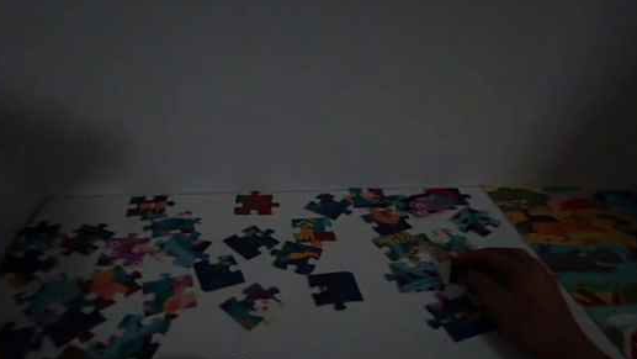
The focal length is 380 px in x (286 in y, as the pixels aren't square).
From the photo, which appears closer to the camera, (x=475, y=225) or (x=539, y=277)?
(x=539, y=277)

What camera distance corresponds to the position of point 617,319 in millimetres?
369

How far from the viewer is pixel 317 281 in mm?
378

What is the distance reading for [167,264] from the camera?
15.14 inches

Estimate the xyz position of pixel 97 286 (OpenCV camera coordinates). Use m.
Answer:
(-0.218, 0.140, 0.352)

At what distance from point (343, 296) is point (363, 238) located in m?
0.100

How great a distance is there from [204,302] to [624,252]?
1.546ft

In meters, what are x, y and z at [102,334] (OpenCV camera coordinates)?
(-0.190, 0.181, 0.309)

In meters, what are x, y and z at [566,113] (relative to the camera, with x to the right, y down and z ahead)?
(0.344, -0.119, 0.577)

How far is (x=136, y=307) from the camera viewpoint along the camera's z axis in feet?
1.097

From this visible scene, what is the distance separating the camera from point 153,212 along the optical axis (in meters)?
0.452

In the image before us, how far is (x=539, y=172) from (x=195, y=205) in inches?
18.67

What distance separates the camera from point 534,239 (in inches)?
18.13

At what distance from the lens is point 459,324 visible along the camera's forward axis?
1.145ft

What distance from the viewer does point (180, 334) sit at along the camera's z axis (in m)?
0.314

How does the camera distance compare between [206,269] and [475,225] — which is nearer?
[206,269]

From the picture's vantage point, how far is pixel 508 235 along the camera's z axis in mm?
466

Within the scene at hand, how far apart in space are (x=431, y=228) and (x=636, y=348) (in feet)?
0.740

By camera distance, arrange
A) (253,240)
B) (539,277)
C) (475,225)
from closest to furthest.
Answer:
(539,277)
(253,240)
(475,225)

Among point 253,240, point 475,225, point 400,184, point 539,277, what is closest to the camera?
point 539,277

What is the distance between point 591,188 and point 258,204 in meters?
0.467

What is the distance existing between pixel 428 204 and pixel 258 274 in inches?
9.84
